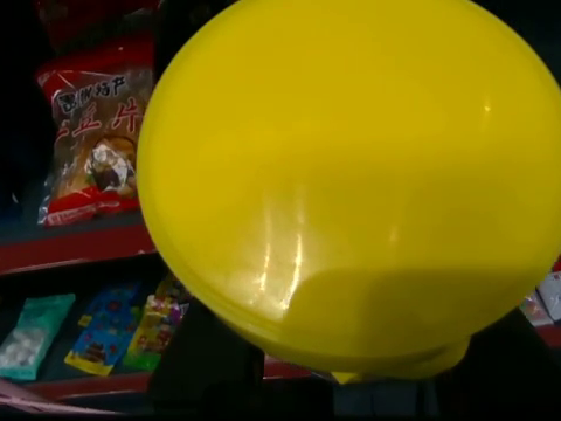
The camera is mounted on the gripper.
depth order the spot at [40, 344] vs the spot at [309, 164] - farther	spot at [40, 344]
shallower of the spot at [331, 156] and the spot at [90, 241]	spot at [331, 156]
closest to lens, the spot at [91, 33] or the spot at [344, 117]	spot at [344, 117]
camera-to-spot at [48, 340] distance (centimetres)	91
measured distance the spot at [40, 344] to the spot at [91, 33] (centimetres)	70
